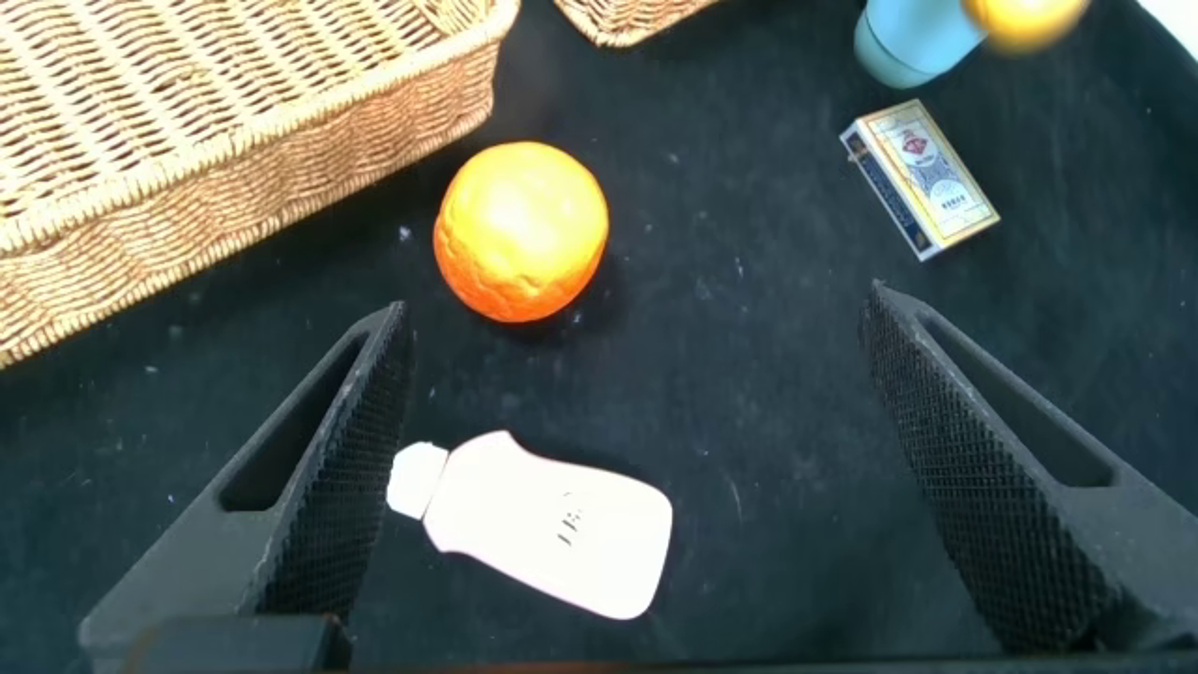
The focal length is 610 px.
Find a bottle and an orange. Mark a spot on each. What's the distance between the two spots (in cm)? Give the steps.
Bottle: pixel (555, 521), depth ≈ 23.3 cm
Orange: pixel (521, 221), depth ≈ 23.0 cm
Difference in the image plane ≈ 11.5 cm
Depth difference = 23.3 − 23.0 = 0.3 cm
Distance = √(difference in the image plane² + depth difference²) = √(11.5² + 0.3²) = 11.5 cm
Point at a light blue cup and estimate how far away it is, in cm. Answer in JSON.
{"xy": [918, 36], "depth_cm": 38.8}
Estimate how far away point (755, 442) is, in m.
0.301
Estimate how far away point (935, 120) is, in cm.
42.6
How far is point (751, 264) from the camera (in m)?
0.338
